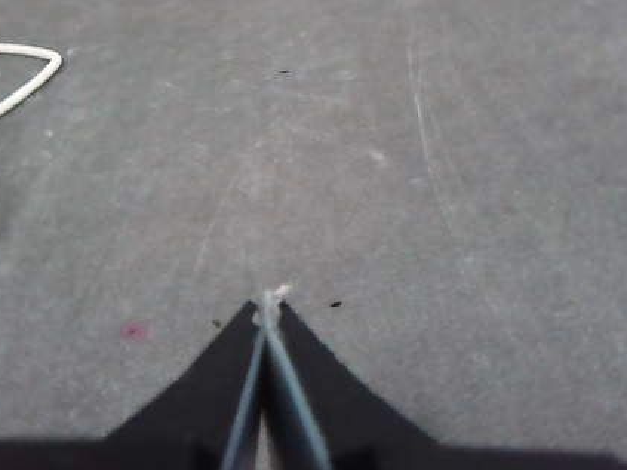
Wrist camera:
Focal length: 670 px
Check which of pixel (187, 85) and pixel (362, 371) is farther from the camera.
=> pixel (187, 85)
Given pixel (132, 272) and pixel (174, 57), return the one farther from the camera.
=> pixel (174, 57)
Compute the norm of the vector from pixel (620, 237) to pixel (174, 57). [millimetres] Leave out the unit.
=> 353
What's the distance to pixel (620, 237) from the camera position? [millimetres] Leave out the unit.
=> 320
